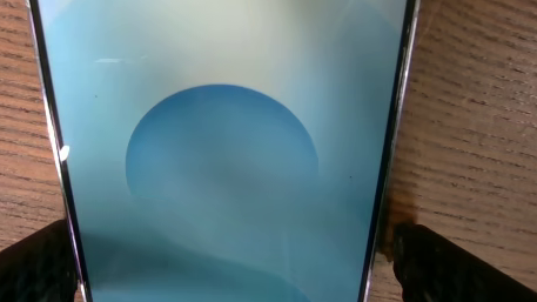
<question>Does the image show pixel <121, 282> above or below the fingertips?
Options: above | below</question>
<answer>below</answer>
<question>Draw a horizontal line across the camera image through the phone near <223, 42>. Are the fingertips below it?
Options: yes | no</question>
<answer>yes</answer>
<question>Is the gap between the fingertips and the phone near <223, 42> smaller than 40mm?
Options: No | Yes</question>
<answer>No</answer>
